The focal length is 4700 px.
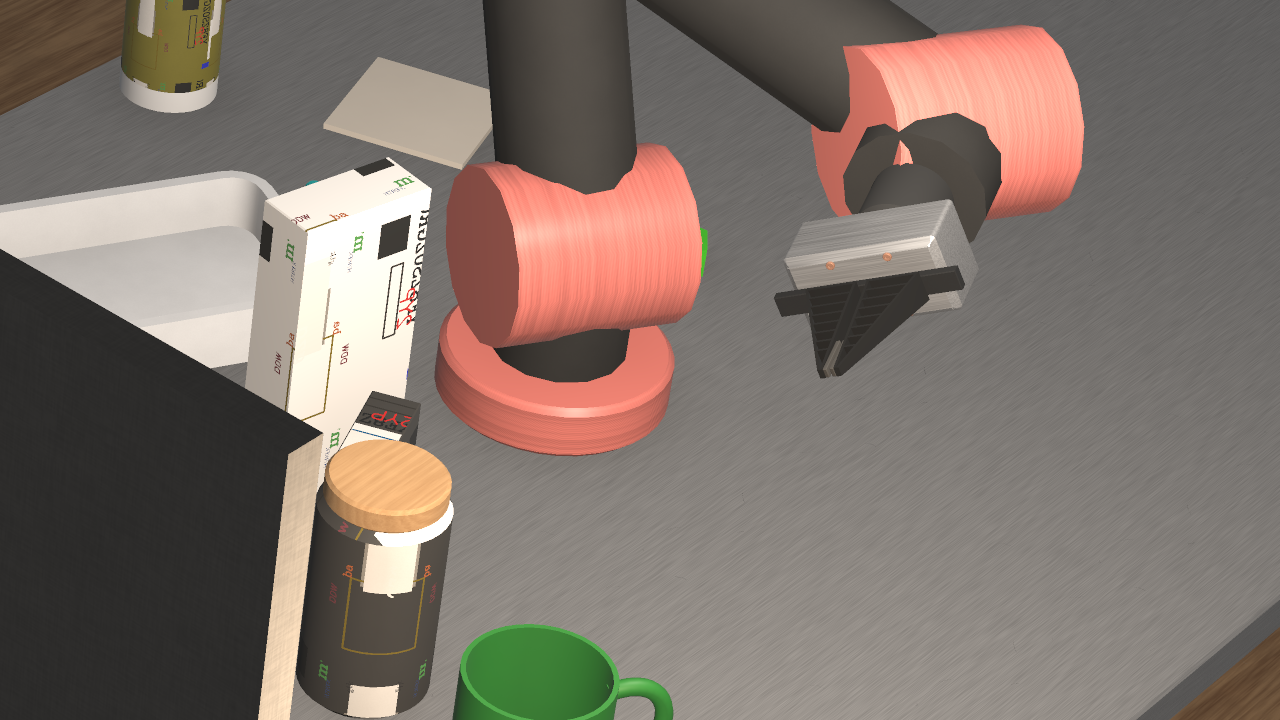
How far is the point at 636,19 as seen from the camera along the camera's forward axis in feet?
10.54

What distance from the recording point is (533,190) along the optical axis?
2.72m

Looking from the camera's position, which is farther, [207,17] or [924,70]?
[207,17]

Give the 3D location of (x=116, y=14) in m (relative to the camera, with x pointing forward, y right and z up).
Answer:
(4.653, -0.518, 0.342)

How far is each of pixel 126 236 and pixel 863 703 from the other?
22.99 inches

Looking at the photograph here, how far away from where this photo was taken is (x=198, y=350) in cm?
279.0

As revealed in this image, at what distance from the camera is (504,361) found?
9.141ft

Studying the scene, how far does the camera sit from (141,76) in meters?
3.02

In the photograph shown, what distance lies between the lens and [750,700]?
260.8cm

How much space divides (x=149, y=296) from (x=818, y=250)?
494 millimetres

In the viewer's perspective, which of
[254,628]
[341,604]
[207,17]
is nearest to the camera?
[254,628]

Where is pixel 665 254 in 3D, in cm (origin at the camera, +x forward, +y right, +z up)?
(273.9, 1.5, 6.1)

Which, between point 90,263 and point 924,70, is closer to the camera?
point 924,70

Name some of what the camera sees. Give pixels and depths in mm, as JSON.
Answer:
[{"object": "jar", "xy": [375, 579], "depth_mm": 2488}]

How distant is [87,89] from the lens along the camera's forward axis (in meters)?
3.04

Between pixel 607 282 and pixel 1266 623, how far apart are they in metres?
0.43

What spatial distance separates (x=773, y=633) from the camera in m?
2.66

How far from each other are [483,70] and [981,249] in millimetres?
360
